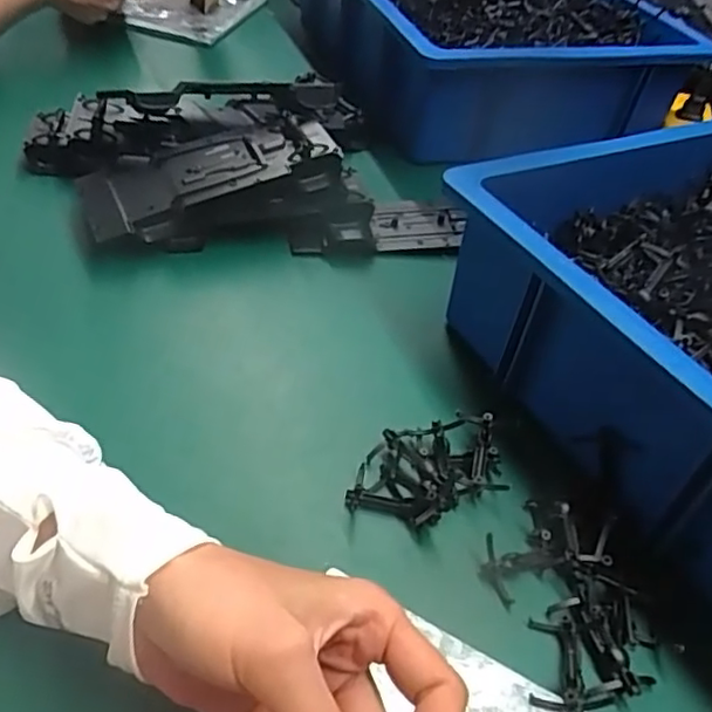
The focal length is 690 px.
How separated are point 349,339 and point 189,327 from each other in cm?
11.0

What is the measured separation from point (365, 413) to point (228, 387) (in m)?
0.09

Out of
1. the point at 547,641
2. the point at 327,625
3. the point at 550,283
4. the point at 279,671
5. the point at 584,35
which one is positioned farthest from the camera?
the point at 584,35

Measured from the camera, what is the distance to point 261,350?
0.46 metres

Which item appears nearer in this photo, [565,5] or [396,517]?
[396,517]

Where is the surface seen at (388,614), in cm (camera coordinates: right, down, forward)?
(1.2, 9.8, 26.5)

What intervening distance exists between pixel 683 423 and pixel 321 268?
0.957 feet

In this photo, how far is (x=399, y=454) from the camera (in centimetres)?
40.0

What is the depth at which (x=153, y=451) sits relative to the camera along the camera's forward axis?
391 mm

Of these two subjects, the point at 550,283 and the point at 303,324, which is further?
the point at 303,324

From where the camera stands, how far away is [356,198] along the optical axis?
55.9 centimetres

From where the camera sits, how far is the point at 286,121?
552mm

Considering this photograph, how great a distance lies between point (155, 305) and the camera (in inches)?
19.09

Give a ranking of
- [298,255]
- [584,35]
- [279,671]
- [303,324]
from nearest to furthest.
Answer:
[279,671], [303,324], [298,255], [584,35]

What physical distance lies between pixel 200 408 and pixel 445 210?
0.29 m

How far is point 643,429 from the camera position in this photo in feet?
1.18

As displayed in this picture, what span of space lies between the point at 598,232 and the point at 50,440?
0.36m

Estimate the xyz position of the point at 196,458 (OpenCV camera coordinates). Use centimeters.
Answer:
(-9.2, 5.9, 39.1)

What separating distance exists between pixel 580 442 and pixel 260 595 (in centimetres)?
21.8

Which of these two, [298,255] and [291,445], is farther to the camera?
[298,255]

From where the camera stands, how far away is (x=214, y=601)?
233mm

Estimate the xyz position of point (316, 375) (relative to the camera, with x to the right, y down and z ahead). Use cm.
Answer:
(-2.6, 1.3, 44.6)

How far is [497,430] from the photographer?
41.4 centimetres
